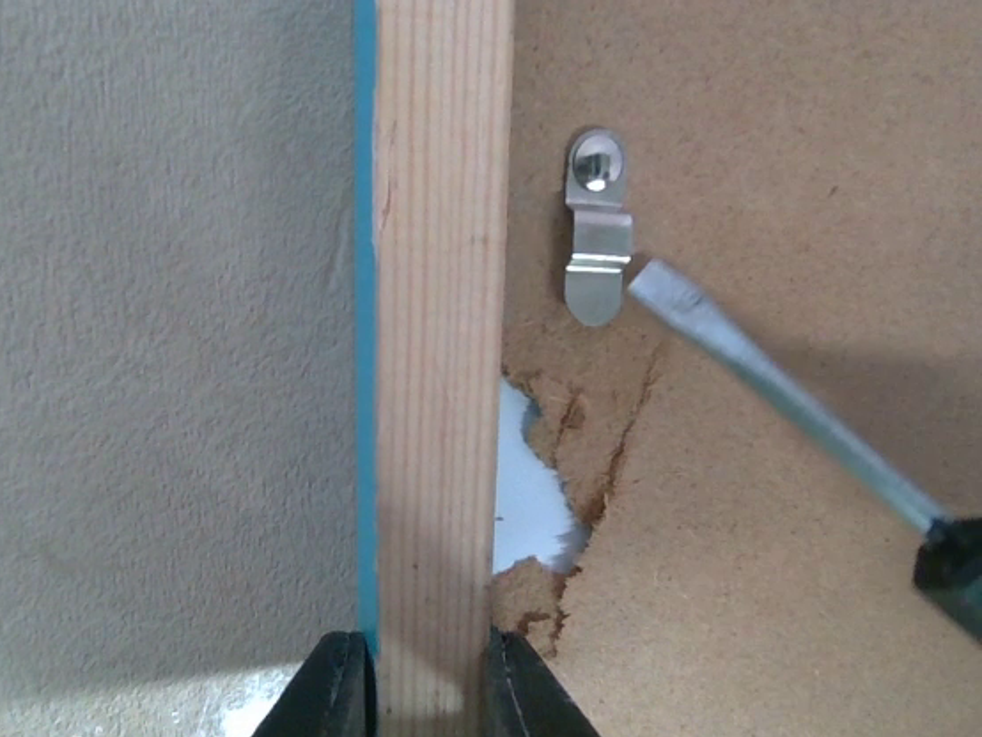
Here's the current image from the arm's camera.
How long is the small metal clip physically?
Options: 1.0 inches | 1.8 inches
1.0 inches

